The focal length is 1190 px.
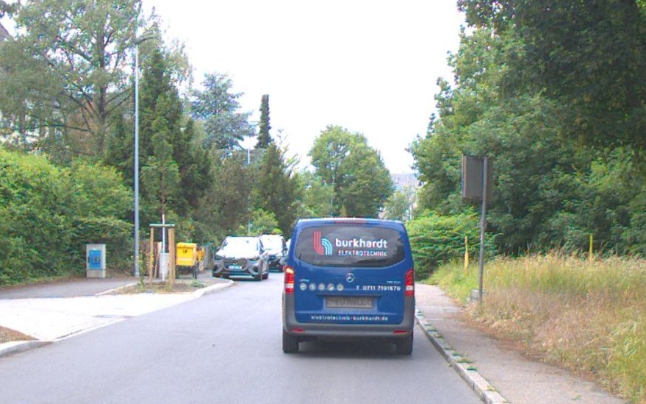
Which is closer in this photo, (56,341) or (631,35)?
(56,341)

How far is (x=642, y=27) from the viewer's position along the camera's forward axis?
2080 cm

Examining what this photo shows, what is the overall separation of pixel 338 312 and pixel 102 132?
1428 inches

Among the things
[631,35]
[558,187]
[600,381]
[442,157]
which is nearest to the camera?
[600,381]

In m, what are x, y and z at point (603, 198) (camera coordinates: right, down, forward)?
(10.67, -0.13, 44.91)

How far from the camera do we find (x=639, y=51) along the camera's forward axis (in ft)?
65.7

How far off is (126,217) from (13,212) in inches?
470

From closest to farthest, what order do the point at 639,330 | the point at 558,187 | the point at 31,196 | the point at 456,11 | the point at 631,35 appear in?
the point at 639,330 → the point at 631,35 → the point at 456,11 → the point at 31,196 → the point at 558,187

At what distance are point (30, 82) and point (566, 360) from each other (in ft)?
128

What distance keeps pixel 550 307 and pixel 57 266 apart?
24.8m

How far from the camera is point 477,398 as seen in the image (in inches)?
471

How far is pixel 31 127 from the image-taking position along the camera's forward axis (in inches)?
2073

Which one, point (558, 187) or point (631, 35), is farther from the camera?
point (558, 187)

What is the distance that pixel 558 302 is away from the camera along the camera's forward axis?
1877 cm

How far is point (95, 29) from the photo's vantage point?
49.9 meters

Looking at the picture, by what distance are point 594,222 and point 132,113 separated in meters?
18.4

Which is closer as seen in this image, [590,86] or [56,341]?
[56,341]

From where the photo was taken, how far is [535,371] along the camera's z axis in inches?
556

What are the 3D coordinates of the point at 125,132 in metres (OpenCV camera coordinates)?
(-7.64, -2.54, 46.36)

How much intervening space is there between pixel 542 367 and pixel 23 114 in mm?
41950

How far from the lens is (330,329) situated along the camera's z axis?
1567 centimetres

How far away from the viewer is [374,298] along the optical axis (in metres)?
15.8

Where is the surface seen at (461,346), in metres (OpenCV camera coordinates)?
(2.03, 2.02, 17.29)
